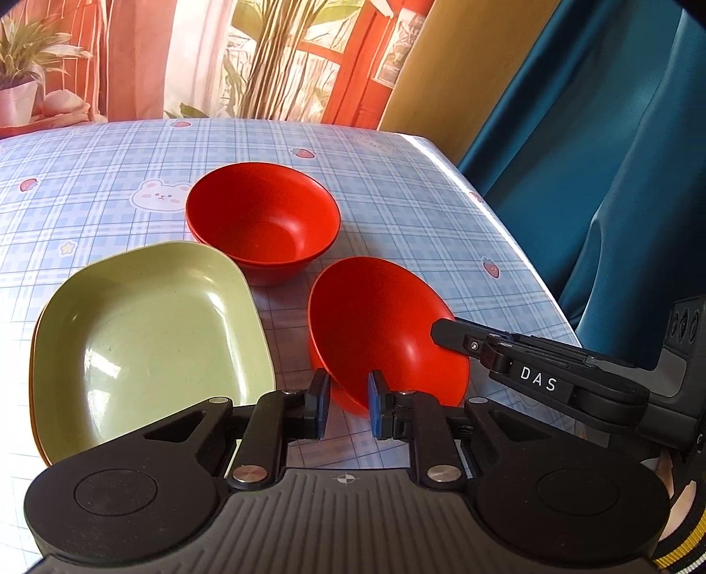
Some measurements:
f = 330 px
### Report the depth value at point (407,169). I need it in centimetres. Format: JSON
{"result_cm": 43.4}

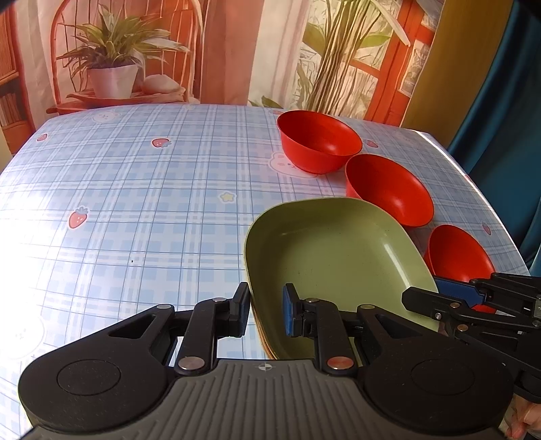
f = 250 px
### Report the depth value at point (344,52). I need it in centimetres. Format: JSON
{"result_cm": 41.7}

